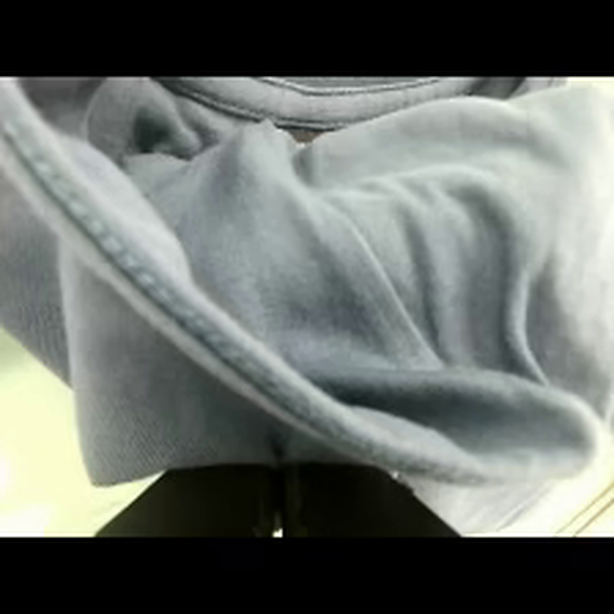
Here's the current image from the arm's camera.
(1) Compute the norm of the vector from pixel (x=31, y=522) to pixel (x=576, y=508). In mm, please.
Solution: roughly 343 mm
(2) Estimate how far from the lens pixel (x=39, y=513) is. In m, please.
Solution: roughly 0.171 m
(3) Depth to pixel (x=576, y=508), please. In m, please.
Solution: roughly 0.403 m
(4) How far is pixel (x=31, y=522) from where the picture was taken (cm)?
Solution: roughly 17.1 cm
